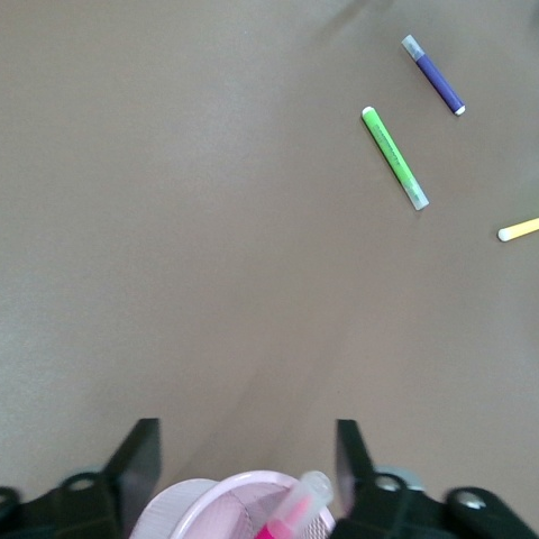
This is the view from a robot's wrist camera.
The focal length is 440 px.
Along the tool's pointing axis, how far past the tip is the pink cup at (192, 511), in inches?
0.4 in ahead.
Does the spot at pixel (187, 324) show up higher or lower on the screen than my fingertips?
In the picture, the spot at pixel (187, 324) appears higher than the fingertips.
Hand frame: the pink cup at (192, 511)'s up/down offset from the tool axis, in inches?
The pink cup at (192, 511) is 1.4 in down.
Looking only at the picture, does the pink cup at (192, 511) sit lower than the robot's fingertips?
Yes.
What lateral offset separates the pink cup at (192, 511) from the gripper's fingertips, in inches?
It comes to 0.9 in left.
